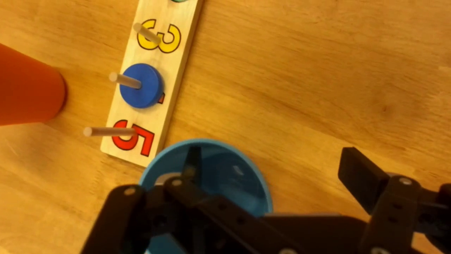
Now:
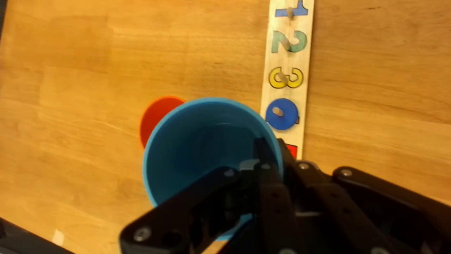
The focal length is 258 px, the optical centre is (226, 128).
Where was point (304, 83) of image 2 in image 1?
[180, 49]
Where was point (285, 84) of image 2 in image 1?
[156, 46]
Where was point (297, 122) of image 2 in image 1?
[161, 101]
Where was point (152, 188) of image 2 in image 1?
moved
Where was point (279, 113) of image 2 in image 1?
[136, 83]
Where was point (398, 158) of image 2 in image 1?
[274, 173]
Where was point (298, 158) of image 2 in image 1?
[152, 150]
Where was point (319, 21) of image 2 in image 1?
out of view
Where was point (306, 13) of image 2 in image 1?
out of view
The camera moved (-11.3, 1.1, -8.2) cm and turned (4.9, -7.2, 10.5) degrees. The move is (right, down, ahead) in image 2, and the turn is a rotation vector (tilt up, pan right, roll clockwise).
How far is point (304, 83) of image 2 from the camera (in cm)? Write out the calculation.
In image 1: (180, 49)
Lens distortion: small
With the camera's turn undone = (180, 49) rotated by (-4.9, 7.2, -10.5) degrees = (202, 80)
Parallax in x = 202 − 304 = -102 px
Pixels from centre = 202 − 226 = -24 px
Depth = (focal length × move right − pixels from centre × move ahead) / parallax = (258 × (-11.3) − (-24) × (-8.2)) / (-102) = (-2915.4 − 196.8) / (-102) = -3112.2 / (-102) = 30.5 cm
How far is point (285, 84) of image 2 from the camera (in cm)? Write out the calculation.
In image 1: (156, 46)
Lens distortion: small
With the camera's turn undone = (156, 46) rotated by (-4.9, 7.2, -10.5) degrees = (180, 82)
Parallax in x = 180 − 285 = -105 px
Pixels from centre = 180 − 226 = -46 px
Depth = (focal length × move right − pixels from centre × move ahead) / parallax = (258 × (-11.3) − (-46) × (-8.2)) / (-105) = (-2915.4 − 377.2) / (-105) = -3292.6 / (-105) = 31.4 cm
